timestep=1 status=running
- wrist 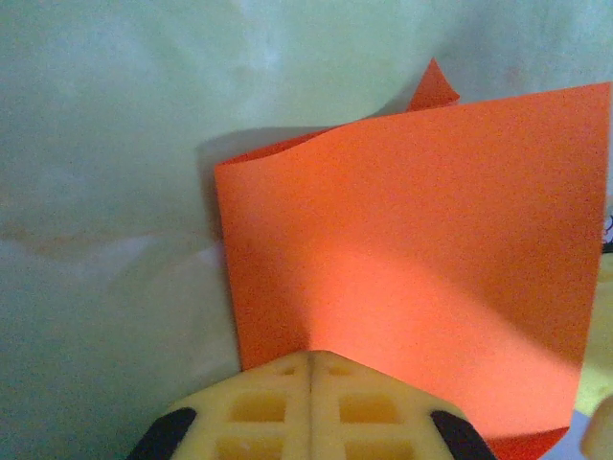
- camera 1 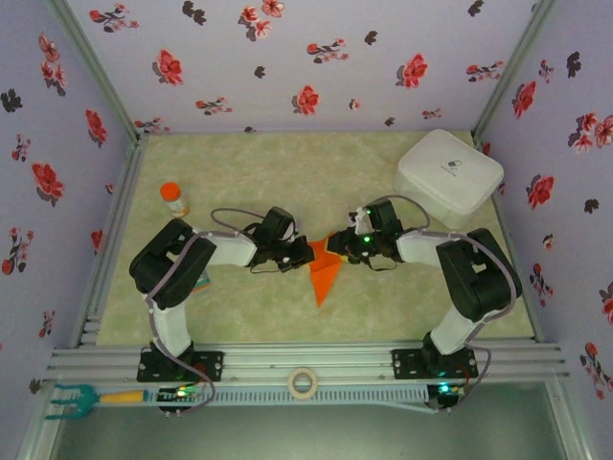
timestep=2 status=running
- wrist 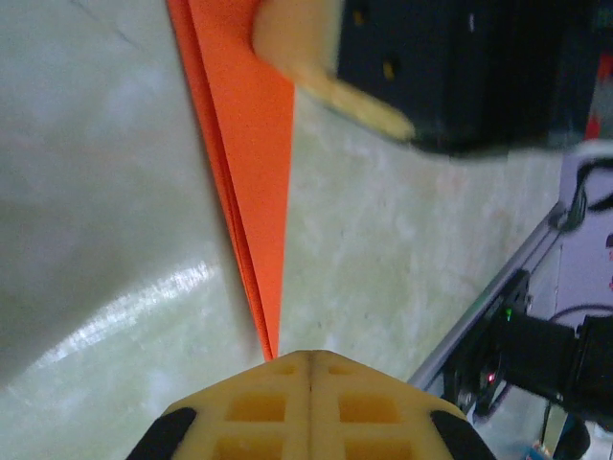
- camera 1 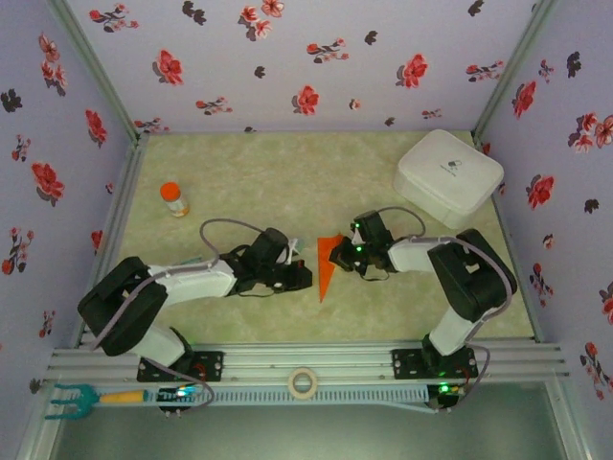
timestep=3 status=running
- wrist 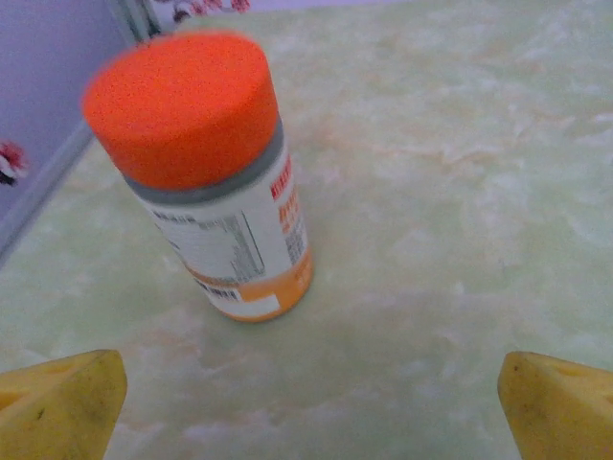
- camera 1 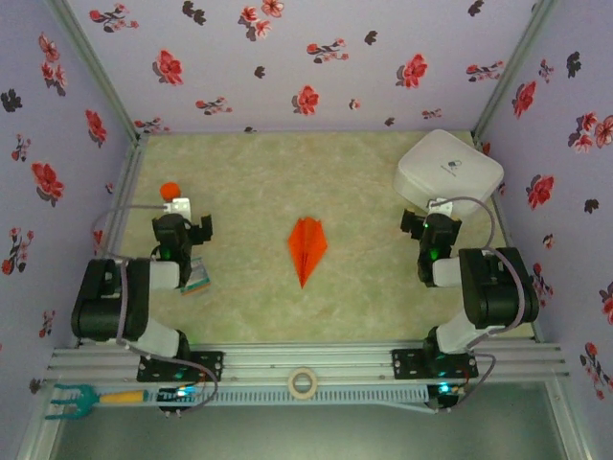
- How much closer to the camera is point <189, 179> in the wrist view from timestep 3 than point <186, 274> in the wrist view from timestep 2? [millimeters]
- 28 mm.
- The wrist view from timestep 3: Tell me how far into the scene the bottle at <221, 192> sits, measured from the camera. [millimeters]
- 106 mm.
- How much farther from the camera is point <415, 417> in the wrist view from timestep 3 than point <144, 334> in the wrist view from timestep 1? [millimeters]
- 80 mm.
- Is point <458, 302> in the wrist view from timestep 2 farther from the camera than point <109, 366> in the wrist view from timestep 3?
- Yes.
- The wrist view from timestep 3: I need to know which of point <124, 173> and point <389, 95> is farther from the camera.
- Point <389, 95>.
